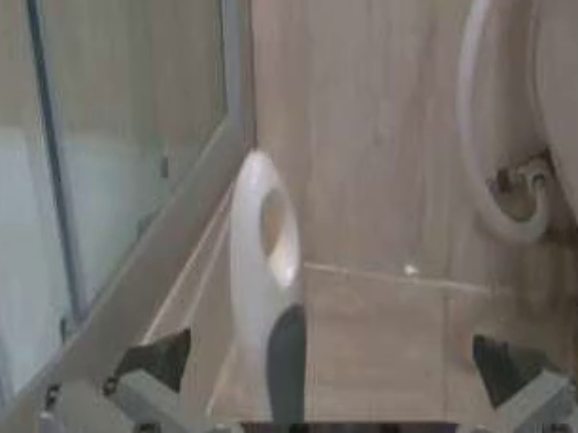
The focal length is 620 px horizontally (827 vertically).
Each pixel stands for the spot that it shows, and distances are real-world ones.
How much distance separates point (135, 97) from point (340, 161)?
0.244 m

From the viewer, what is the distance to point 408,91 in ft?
2.271

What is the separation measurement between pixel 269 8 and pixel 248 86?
0.245ft

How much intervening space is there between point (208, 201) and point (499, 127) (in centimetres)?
35.0

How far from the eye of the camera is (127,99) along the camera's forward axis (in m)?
0.628

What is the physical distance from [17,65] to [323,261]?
16.74 inches

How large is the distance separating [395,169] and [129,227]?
0.313 m

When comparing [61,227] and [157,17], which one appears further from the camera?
[157,17]

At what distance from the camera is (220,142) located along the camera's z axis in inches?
29.93

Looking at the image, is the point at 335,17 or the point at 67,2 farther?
the point at 335,17

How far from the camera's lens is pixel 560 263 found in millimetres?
713

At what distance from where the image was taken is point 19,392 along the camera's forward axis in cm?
43.8

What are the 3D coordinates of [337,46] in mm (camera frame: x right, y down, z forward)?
(53, -146, 697)

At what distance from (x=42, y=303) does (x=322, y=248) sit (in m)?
0.374

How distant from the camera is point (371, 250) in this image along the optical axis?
768 millimetres

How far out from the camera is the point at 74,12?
0.522 m

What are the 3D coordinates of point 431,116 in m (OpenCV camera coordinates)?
(0.161, -0.086, 0.697)

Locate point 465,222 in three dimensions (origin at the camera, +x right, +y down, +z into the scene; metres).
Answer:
(0.212, 0.005, 0.743)

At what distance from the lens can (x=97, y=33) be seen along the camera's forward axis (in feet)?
1.860

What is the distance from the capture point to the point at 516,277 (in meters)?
0.738
